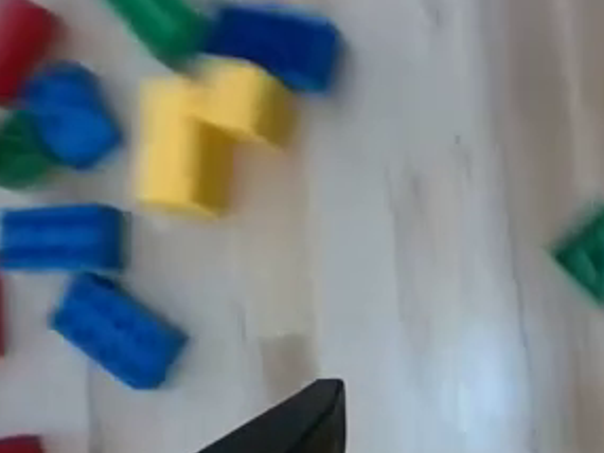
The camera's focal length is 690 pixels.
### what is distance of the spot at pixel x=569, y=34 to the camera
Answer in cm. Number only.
30

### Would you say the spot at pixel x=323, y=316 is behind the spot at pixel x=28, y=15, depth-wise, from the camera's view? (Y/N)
N

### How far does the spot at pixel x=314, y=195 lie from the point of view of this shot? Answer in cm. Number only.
34

